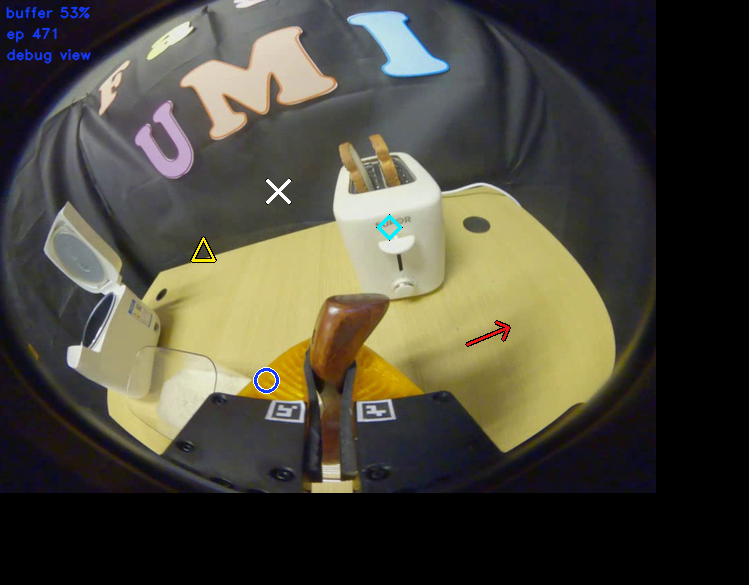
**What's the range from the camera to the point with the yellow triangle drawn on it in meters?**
0.760 m

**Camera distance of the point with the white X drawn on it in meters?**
0.596 m

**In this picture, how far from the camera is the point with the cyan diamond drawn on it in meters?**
0.214 m

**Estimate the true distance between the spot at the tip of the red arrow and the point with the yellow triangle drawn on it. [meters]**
0.921 m

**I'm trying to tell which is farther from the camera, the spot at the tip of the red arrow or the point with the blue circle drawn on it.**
the spot at the tip of the red arrow

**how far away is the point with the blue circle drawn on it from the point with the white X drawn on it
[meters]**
0.580 m

